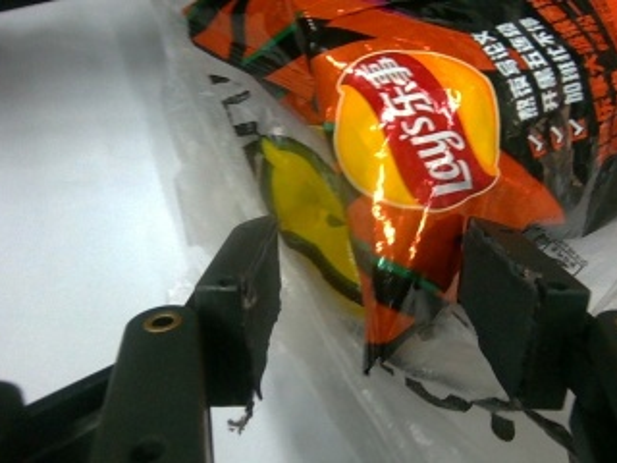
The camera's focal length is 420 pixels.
Input: please estimate depth for the point at (220,280)
Report lengths in centimeters. Format: JSON
Output: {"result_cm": 7.4}
Input: Determine whether the point at (62,110) is positioned farther from the camera than the point at (481,134). Format: JSON
Output: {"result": true}
Input: If you stretched a string from the point at (398,348) straight to the point at (481,134), how long would it be in centimeters? Format: JSON
Output: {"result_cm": 6.1}
Input: Is the separation between the point at (409,51) and the camera under 20cm? Format: JSON
Output: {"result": true}
Input: Work out how far the point at (398,348) is from the camera's viewpoint. Report lengths in centimeters. Format: JSON
Output: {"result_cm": 11.1}
